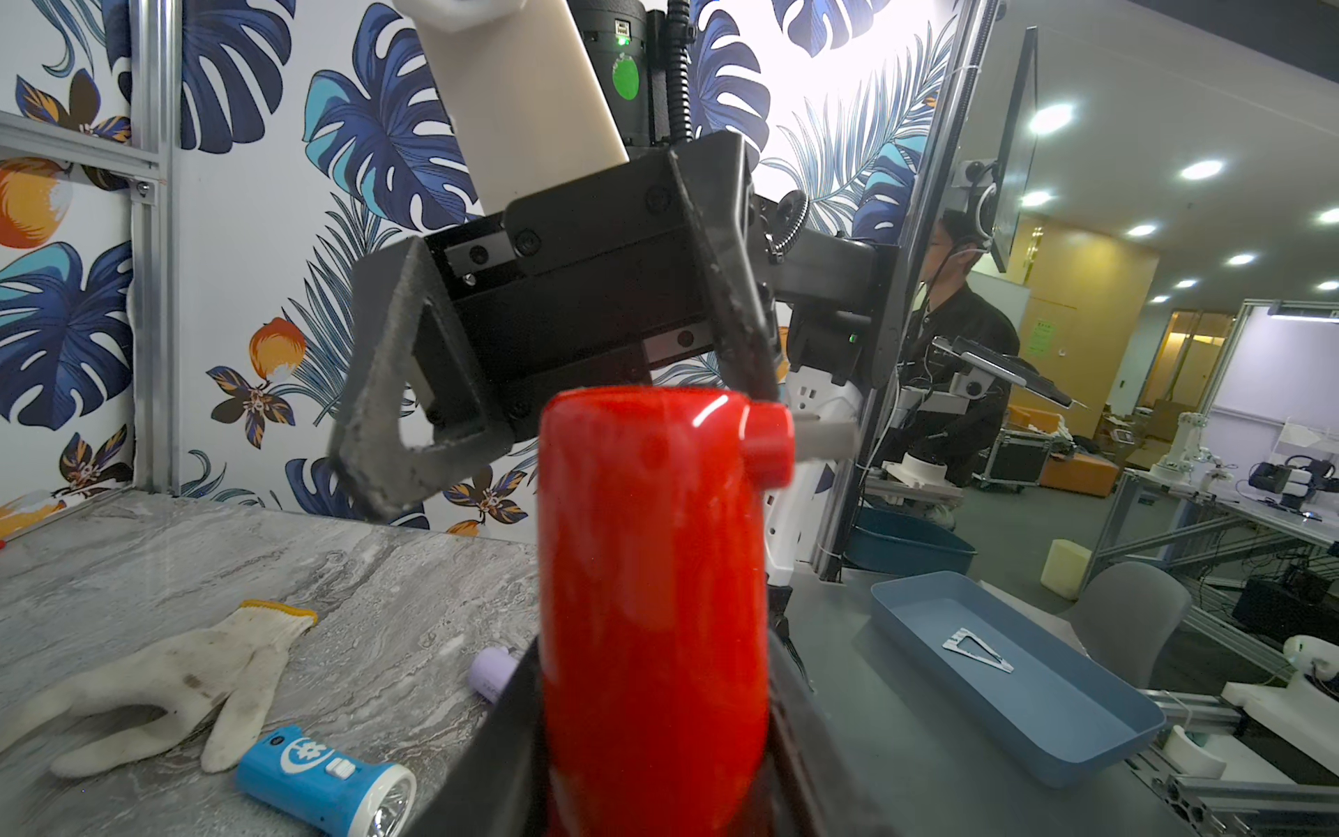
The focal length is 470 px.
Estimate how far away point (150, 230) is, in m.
0.607
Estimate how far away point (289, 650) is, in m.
0.436
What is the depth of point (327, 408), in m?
0.697
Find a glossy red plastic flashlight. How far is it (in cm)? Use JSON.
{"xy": [657, 463], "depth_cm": 6.1}
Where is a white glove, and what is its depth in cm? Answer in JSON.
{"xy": [183, 675], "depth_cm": 36.3}
